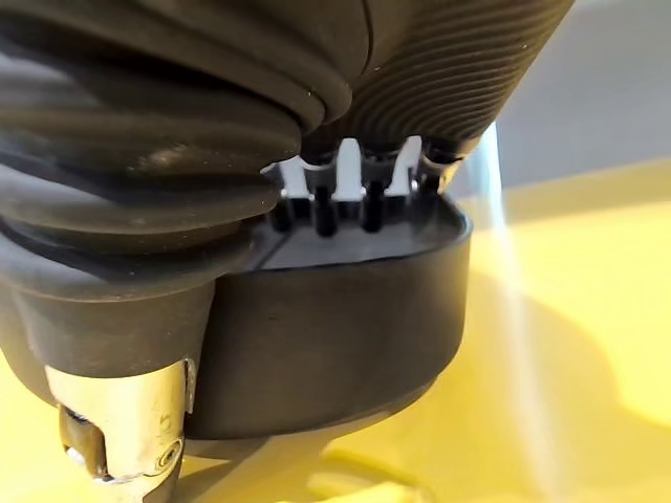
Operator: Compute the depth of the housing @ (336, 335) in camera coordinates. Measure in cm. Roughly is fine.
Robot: 9 centimeters
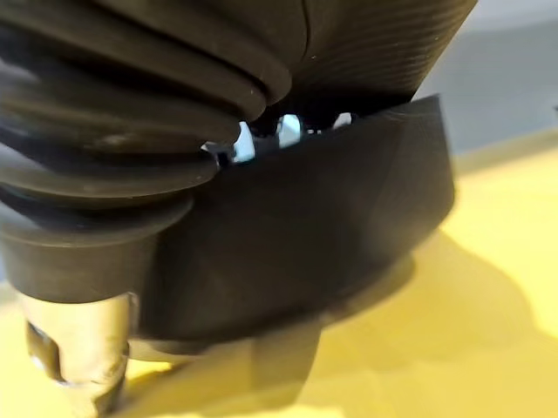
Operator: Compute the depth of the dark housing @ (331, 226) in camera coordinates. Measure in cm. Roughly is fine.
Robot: 9 centimeters
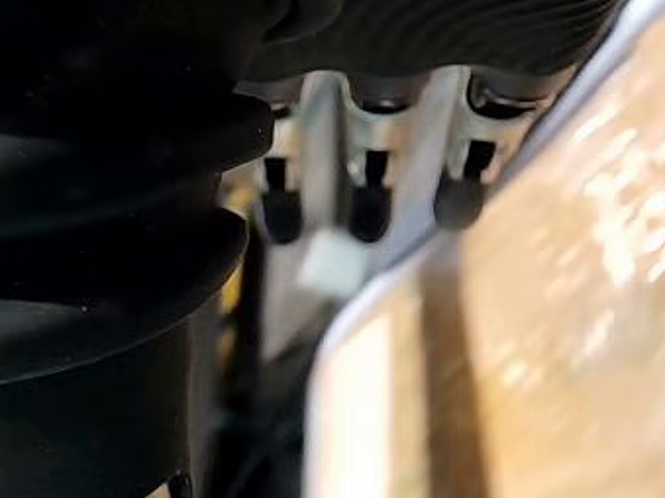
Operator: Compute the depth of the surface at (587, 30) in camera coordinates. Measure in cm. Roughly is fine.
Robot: 10 centimeters
